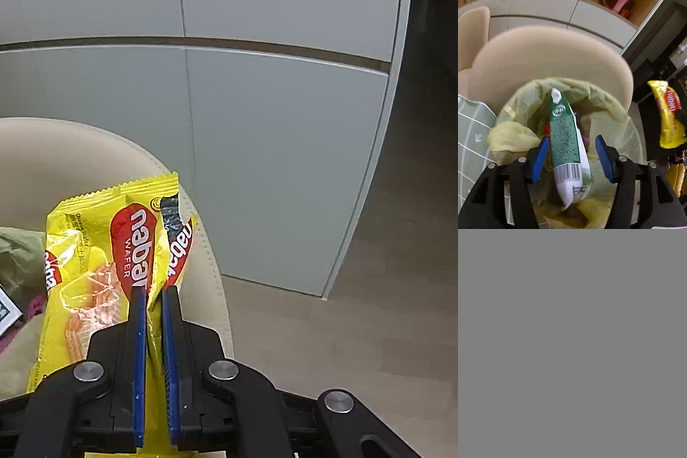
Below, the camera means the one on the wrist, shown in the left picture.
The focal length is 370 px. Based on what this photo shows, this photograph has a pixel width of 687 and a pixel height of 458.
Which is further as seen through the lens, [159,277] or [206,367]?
[159,277]

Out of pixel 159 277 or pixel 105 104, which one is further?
pixel 105 104

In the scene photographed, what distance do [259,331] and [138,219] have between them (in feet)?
3.332

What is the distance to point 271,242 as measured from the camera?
3.470 ft

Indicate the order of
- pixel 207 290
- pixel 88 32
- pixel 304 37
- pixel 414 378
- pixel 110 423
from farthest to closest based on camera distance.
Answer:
pixel 414 378 → pixel 88 32 → pixel 304 37 → pixel 207 290 → pixel 110 423

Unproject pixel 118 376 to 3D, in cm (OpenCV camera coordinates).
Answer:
(-2.4, 3.5, 8.0)

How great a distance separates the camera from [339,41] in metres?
0.614

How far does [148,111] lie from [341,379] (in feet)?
2.927

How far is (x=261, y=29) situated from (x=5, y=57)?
26.74 inches

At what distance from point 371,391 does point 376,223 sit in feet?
2.148

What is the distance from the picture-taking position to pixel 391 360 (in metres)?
1.011

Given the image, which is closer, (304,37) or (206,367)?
(206,367)

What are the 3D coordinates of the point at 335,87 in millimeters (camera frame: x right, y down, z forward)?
(221, -272, 683)

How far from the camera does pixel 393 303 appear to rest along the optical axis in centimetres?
114.6

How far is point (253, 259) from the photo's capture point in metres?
1.138

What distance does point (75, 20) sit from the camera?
2.250ft

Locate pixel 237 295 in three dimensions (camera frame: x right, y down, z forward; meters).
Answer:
(0.031, 0.212, 1.177)

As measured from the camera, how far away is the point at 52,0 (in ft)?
2.136

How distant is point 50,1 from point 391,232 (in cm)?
134.2

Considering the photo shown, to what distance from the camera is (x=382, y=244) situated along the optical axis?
131.1 centimetres

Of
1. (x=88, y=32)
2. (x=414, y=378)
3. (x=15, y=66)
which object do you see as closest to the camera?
(x=88, y=32)

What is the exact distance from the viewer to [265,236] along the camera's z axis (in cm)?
104.4

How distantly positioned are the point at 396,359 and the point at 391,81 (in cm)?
79.1
